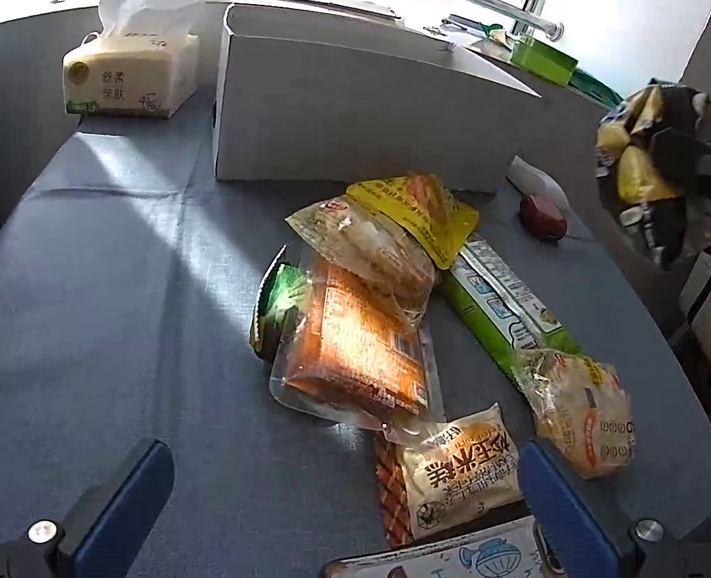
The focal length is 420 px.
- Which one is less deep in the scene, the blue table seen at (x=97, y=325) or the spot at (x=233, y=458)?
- The spot at (x=233, y=458) is closer.
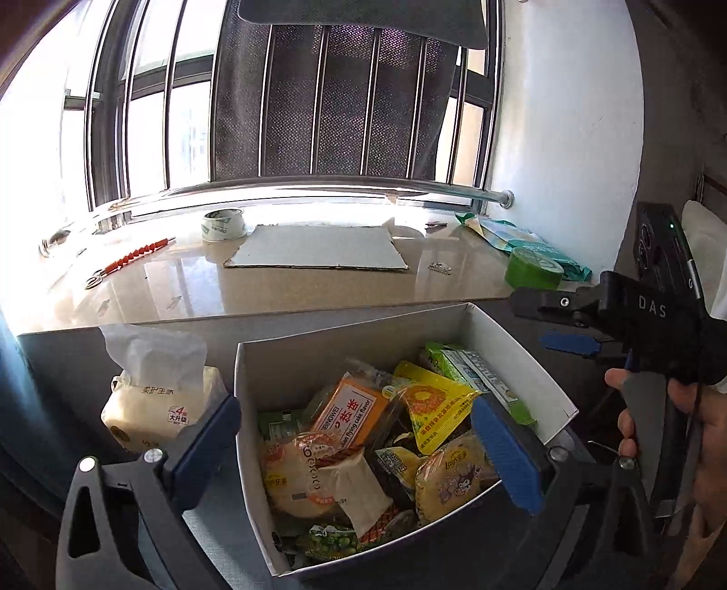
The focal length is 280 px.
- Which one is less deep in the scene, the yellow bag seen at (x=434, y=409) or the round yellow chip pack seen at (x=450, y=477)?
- The round yellow chip pack is closer.
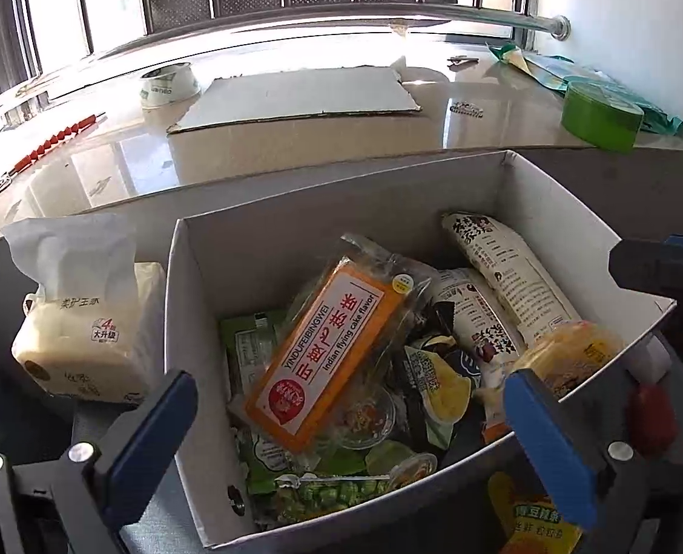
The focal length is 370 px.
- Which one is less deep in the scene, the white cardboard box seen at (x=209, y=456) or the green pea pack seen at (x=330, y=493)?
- The white cardboard box is closer.
